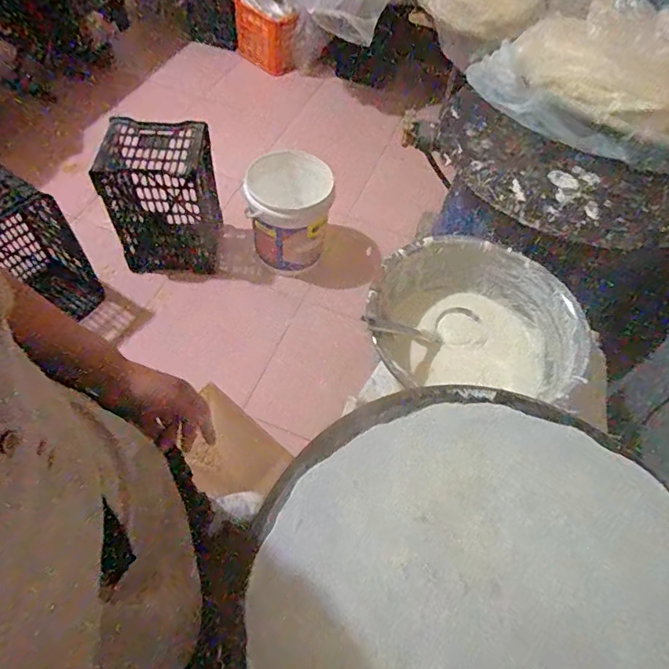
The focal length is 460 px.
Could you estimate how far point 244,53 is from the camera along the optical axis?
8.153 ft

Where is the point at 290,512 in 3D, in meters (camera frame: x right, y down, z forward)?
(-0.049, 0.195, 0.509)

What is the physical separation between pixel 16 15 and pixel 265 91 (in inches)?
44.35

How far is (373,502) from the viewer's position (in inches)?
20.46

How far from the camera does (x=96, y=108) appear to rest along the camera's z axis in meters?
2.213

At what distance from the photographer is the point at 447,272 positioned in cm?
106.0

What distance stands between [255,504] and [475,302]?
2.524 feet

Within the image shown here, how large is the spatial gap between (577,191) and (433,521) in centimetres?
78.6

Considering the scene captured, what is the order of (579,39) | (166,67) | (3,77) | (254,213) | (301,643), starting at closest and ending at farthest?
1. (301,643)
2. (579,39)
3. (254,213)
4. (3,77)
5. (166,67)

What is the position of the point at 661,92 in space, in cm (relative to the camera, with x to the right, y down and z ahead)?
(70.8, -52.4, 100.4)

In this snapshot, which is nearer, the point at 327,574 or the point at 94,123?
the point at 327,574

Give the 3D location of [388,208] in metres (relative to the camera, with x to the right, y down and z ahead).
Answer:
(0.302, -0.707, 2.603)

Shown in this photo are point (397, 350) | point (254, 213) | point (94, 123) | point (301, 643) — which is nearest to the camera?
point (301, 643)

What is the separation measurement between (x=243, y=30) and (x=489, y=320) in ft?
7.346

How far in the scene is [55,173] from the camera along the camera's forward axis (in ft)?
6.300

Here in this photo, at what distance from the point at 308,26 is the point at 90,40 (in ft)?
3.353

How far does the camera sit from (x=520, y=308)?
3.282 ft

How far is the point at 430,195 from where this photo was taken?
2529 mm

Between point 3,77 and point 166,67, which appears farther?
point 166,67

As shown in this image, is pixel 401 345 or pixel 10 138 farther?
pixel 10 138

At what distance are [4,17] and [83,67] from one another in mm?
317

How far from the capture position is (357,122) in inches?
98.76

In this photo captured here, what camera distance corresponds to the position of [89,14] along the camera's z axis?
2092 mm
